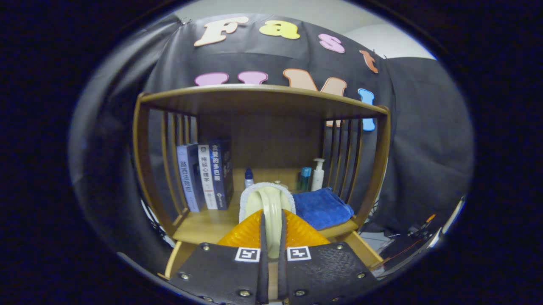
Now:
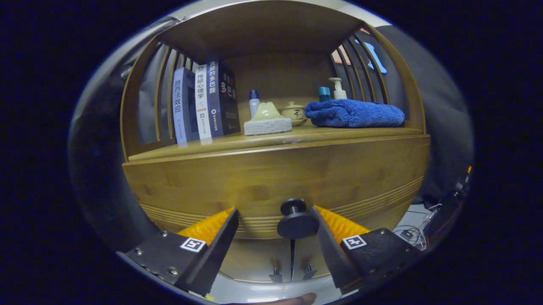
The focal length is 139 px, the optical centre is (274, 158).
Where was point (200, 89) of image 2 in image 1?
[206, 173]
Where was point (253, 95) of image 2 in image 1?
[248, 176]
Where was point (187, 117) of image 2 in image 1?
[196, 193]
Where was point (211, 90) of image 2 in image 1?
[216, 178]
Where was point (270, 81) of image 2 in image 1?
[262, 151]
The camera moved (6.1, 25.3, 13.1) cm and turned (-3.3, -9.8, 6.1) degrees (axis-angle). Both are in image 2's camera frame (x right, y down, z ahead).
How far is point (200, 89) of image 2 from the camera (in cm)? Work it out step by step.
In image 1: (206, 173)
Lens distortion: too large to triangulate
Depth: about 28.3 cm
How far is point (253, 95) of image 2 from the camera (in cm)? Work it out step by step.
In image 1: (248, 176)
Lens distortion: too large to triangulate
Depth: about 35.9 cm
